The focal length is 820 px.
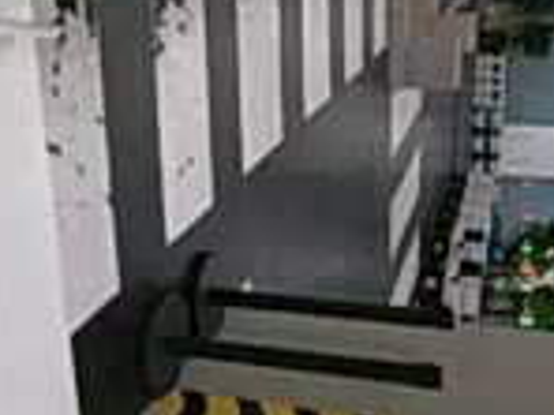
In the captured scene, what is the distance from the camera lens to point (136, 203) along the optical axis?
241.1cm

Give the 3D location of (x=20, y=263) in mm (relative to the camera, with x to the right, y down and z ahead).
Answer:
(-179, 38, 574)

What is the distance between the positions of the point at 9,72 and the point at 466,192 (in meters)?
12.468

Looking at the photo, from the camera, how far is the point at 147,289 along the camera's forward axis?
8.343 feet

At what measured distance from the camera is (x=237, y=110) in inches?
124.53

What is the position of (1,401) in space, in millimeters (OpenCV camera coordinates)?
(-188, 132, 569)

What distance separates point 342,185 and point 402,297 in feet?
11.227

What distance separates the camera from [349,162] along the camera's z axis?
5260 mm

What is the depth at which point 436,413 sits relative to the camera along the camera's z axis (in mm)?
2586

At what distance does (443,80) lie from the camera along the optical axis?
6.623 meters

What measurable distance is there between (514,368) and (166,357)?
3.825 feet

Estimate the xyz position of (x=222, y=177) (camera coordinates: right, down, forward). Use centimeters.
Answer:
(-20.5, -11.9, 307.9)

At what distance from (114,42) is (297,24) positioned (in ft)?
5.982

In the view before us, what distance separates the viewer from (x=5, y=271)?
22.01 inches

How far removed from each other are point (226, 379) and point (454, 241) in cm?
777.6

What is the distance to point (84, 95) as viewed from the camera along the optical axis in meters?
2.055

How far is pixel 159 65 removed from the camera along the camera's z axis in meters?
2.468
